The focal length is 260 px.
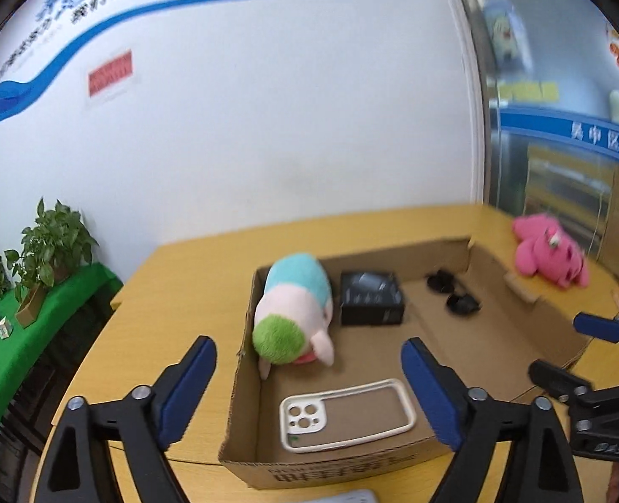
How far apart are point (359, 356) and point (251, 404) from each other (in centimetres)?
16.6

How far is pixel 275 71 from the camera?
710 millimetres

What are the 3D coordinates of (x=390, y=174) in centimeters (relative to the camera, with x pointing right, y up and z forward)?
(30.1, 28.8, 90.2)

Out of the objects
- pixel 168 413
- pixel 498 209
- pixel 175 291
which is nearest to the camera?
pixel 168 413

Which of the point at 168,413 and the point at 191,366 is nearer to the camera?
the point at 168,413

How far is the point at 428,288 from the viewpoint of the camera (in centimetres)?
46.3

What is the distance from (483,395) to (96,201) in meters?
1.211

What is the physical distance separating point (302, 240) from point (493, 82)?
1.070 meters

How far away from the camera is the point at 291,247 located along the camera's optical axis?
0.726m

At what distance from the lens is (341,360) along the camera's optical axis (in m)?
0.340

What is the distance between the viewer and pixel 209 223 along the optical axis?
0.905 metres

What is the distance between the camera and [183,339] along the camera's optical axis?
0.412 metres

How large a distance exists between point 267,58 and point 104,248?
3.267ft

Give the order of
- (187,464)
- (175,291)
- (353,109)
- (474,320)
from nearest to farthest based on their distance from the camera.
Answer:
1. (187,464)
2. (474,320)
3. (175,291)
4. (353,109)

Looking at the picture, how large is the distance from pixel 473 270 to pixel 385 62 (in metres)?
0.763

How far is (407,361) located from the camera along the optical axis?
0.103m

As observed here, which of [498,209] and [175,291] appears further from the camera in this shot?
[498,209]

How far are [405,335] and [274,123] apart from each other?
0.748 meters

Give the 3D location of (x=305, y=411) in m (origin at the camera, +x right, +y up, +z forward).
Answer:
(-0.005, -0.189, 0.266)

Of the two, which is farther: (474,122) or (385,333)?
(474,122)

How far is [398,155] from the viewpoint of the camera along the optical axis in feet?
2.870

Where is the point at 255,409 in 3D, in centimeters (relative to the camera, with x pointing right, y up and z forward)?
(-6.4, -18.5, 25.9)

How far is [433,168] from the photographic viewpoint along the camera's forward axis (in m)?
0.904
